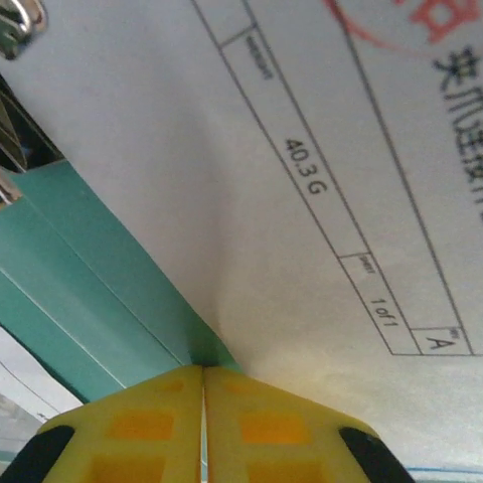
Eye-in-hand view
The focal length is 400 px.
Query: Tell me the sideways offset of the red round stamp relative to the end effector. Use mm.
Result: 20 millimeters to the right
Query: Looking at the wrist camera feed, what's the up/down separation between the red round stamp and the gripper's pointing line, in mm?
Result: 74 millimeters up
